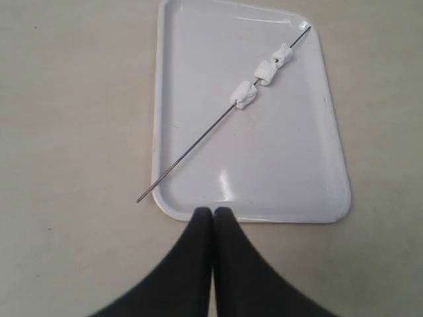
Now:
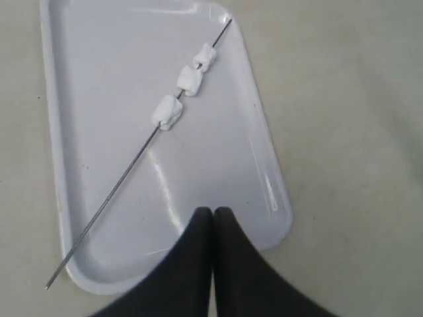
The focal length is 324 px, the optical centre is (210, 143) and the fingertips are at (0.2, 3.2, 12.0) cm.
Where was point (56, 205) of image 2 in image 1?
[152, 147]
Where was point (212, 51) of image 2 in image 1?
[289, 50]
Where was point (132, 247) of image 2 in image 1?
[203, 193]
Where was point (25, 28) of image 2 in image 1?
[146, 25]
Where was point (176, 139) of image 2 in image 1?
[249, 118]
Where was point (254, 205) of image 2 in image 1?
[313, 184]
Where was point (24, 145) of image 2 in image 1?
[136, 105]
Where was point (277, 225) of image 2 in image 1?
[334, 206]
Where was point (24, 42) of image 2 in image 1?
[144, 35]
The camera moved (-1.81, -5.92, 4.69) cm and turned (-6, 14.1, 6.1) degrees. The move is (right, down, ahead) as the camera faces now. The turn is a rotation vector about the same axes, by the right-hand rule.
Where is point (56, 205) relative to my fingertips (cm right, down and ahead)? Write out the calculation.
Same point in image 1: (152, 147)
Lens distortion: small
Without the rotation = (152, 147) rotated by (6, -14.1, -6.1) degrees = (63, 123)
Shift in y = 123 − 205 = -82 px
Pixels from centre = 123 − 143 = -20 px
Depth = (focal length × move down − pixels from centre × move ahead) / shift = (324 × (-5.92) − (-20) × 4.69) / (-82) = (-1918.08 − (-93.8)) / (-82) = -1824.28 / (-82) = 22.2 cm
Right of the camera = (x − centre x) × depth / focal length = (56 − 210) × 22.2 / 324 = -10.6 cm
Down from the camera = (y − centre y) × depth / focal length = (205 − 143) × 22.2 / 324 = 4.2 cm
From the fingertips = (right, down, depth) − fingertips = (-10.6, 4.2, 22.2) − (0.2, 3.2, 12.0) = (-10.8, 1.0, 10.2) cm
Between the fingers? no
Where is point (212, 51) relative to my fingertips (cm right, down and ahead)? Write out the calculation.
Same point in image 1: (289, 50)
Lens distortion: small
Without the rotation = (289, 50) rotated by (6, -14.1, -6.1) degrees = (197, 11)
Shift in y = 11 − 51 = -40 px
Pixels from centre = 11 − 143 = -132 px
Depth = (focal length × move down − pixels from centre × move ahead) / shift = (324 × (-5.92) − (-132) × 4.69) / (-40) = (-1918.08 − (-619.08)) / (-40) = -1299 / (-40) = 32.5 cm
Right of the camera = (x − centre x) × depth / focal length = (212 − 210) × 32.5 / 324 = 0.2 cm
Down from the camera = (y − centre y) × depth / focal length = (51 − 143) × 32.5 / 324 = -9.2 cm
From the fingertips = (right, down, depth) − fingertips = (0.2, -9.2, 32.5) − (0.2, 3.2, 12.0) = (0.0, -12.4, 20.5) cm
Between the fingers? no
